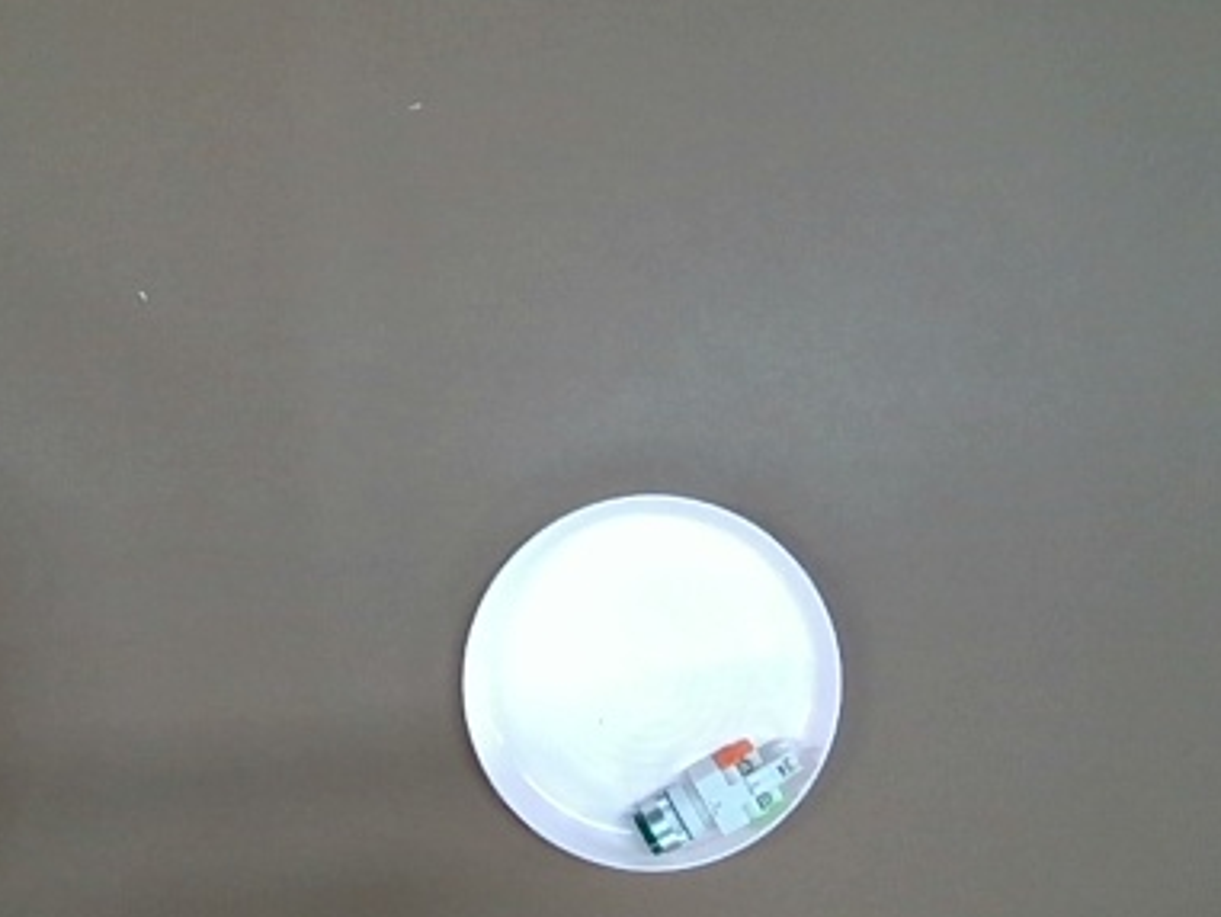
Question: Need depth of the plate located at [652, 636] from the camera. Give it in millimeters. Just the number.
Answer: 619

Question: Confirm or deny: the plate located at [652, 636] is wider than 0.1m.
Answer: Yes

